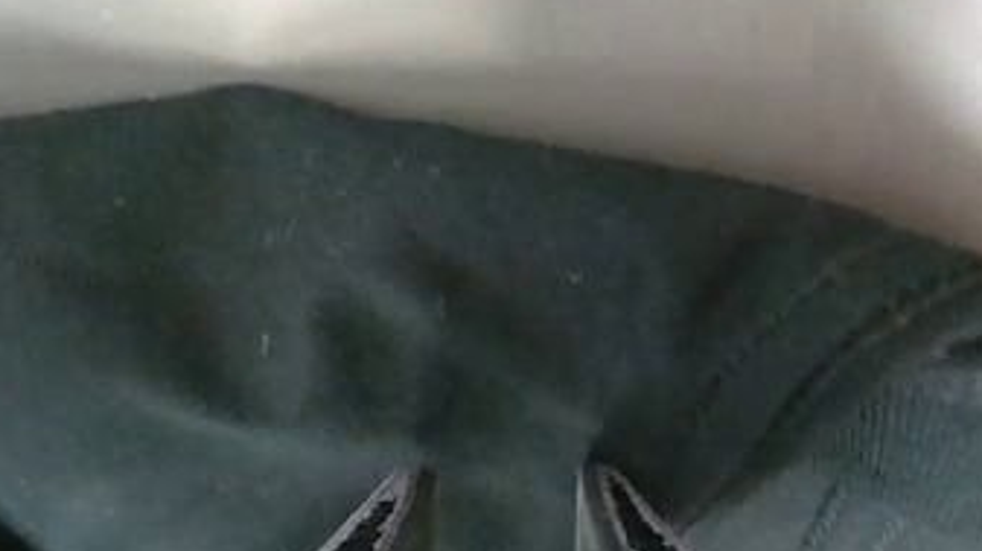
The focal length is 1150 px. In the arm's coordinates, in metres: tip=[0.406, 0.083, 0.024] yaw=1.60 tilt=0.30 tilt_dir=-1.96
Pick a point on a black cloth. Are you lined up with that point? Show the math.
Black cloth: at (24, 392)
Where the gripper would land: (512, 479)
Gap right in the image ≈ -0.061 m
Gap up in the image ≈ 0.013 m
Image right, in the arm's axes = (cos(yaw), sin(yaw)) = (cos(1.60), sin(1.60)) = (-0.029, 1.000)
Image up, in the arm's axes = (-sin(yaw), cos(yaw)) = (-1.000, -0.029)
Move = gap right · image right + gap up · image up = -0.061 · (-0.029, 1.000) + 0.013 · (-1.000, -0.029) = (-0.011, -0.061) m
Target = tip + move = (0.406, 0.083) + (-0.011, -0.061) = (0.395, 0.022) m
Distance to move = √((-0.011)² + (-0.061)²) = 0.062 m
Lined up (within 0.02 m)? 0.062 ≥ 0.02, so no
